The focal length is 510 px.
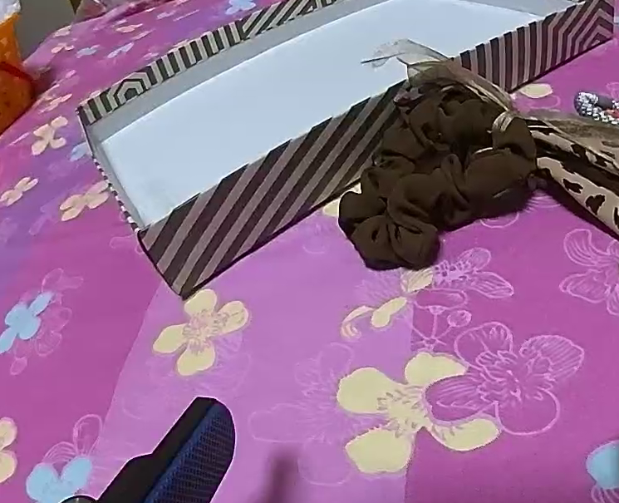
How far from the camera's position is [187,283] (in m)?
0.212

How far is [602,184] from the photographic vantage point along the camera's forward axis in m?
0.171

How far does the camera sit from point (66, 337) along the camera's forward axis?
222 millimetres

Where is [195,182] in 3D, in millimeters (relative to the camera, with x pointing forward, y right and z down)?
(281, -65, -38)

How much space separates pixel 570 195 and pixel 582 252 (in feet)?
0.112

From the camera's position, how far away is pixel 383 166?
0.680 feet

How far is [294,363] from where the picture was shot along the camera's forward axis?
173 mm

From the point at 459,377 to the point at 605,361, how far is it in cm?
4.6

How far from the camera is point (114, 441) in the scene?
17.1 centimetres

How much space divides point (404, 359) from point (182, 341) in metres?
0.089

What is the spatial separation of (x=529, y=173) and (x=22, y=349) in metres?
0.251

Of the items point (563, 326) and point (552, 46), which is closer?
point (563, 326)

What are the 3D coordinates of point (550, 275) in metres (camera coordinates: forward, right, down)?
(0.165, 0.084, 0.008)

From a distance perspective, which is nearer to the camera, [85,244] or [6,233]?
[85,244]

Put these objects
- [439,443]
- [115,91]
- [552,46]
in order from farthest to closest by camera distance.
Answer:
[115,91], [552,46], [439,443]

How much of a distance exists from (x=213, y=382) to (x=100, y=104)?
0.273 m

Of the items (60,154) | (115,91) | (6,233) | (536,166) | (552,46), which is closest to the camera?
(536,166)

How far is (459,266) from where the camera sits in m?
0.181

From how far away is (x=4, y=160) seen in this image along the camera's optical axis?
43.3 centimetres

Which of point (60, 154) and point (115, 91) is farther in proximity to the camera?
point (60, 154)

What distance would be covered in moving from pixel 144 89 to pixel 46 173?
0.108m

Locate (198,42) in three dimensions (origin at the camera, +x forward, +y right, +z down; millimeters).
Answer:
(381, -95, -164)

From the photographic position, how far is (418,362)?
158mm
